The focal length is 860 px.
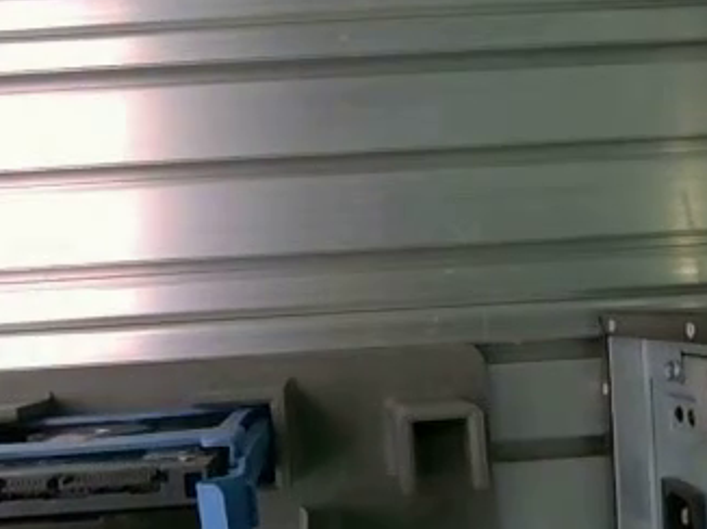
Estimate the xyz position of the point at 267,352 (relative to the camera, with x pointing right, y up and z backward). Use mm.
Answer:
(-34, -35, -341)

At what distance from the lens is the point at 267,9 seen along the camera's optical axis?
348mm

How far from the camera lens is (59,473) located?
0.189 metres

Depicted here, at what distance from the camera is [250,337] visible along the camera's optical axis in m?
0.341

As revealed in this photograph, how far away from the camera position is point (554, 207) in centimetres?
34.9

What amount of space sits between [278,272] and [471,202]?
3.24 inches

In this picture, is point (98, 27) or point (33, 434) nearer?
point (33, 434)

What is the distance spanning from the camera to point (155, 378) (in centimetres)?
33.5

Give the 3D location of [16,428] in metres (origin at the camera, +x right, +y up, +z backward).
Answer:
(-0.119, -0.058, -0.297)

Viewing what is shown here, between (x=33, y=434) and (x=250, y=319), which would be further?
(x=250, y=319)

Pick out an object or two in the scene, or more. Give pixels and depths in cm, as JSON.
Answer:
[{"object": "disk", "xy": [53, 495], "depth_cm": 18.8}]

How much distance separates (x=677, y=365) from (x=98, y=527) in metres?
0.210

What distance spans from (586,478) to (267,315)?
0.143 metres

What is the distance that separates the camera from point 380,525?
33.5 centimetres

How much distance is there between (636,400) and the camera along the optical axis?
0.335 m

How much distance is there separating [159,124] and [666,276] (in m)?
0.214

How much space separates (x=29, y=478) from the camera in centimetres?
18.7
